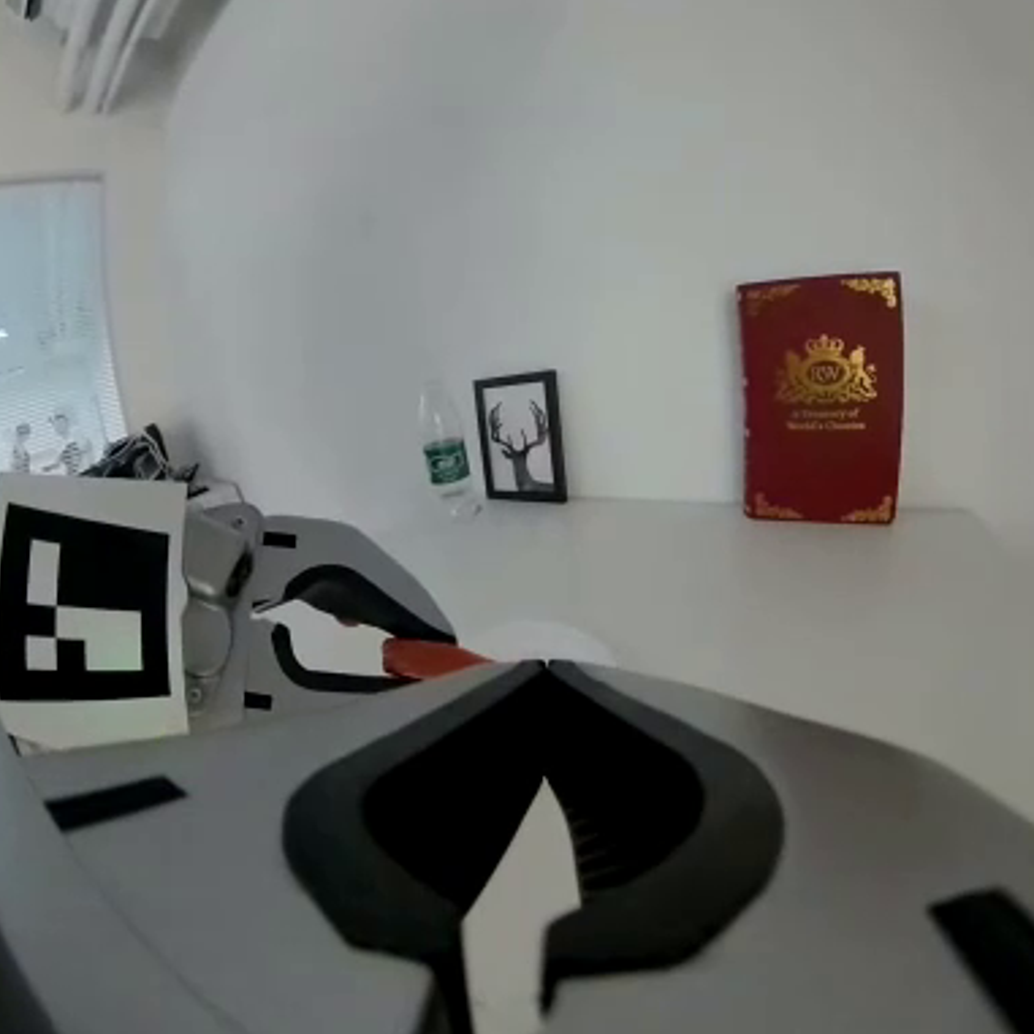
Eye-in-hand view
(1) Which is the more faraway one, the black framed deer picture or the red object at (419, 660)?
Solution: the black framed deer picture
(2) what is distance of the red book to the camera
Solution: 37.7 centimeters
